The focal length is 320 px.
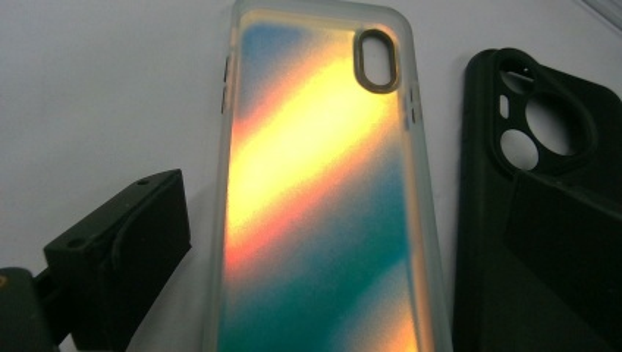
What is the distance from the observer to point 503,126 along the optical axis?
0.126m

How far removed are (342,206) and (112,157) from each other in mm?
80

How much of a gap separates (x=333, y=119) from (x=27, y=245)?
0.107 m

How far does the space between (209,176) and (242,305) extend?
44mm

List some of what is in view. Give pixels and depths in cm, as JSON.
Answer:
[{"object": "iridescent phone case", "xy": [323, 198], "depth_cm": 10.8}]

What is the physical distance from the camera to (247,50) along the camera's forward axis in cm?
12.9

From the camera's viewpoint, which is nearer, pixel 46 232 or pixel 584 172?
pixel 46 232

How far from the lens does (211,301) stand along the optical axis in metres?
0.098

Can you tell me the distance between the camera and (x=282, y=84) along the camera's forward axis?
12.6 centimetres

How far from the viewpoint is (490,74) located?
0.134 metres

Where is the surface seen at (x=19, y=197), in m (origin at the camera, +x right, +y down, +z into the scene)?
(-0.090, 0.006, 0.097)

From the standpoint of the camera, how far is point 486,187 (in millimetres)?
117

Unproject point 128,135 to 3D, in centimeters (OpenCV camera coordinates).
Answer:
(-6.3, -1.4, 10.9)

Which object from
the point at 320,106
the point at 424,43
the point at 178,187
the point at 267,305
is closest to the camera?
the point at 178,187

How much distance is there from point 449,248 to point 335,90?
2.97 inches

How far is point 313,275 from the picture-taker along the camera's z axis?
104 mm

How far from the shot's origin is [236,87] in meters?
0.123

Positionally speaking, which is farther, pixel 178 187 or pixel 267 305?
pixel 267 305
